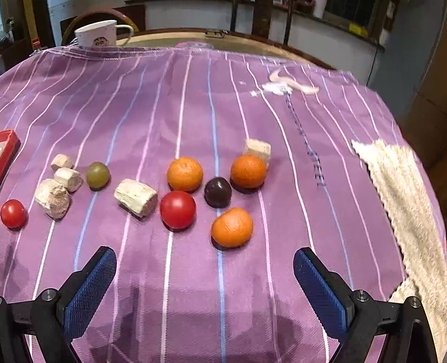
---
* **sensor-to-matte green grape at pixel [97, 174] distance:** 19.0 centimeters
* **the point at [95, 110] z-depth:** 28.0 centimeters
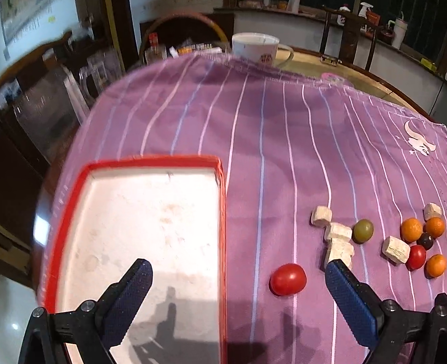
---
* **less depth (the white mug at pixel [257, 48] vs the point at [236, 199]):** The point at [236, 199]
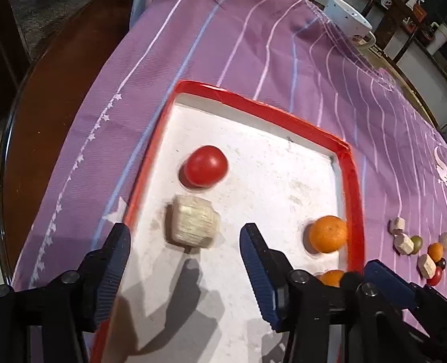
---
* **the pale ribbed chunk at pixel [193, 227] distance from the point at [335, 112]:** 26.1 centimeters
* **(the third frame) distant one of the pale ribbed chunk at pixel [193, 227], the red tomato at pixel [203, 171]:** The red tomato
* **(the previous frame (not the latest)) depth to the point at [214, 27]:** 122.6 centimeters
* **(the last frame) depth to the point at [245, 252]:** 10.9 centimeters
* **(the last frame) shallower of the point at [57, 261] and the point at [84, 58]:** The point at [57, 261]
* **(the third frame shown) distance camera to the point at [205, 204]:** 16.4 centimeters
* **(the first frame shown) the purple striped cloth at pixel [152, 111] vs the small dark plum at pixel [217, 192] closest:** The small dark plum
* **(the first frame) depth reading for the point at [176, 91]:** 31.8 centimeters
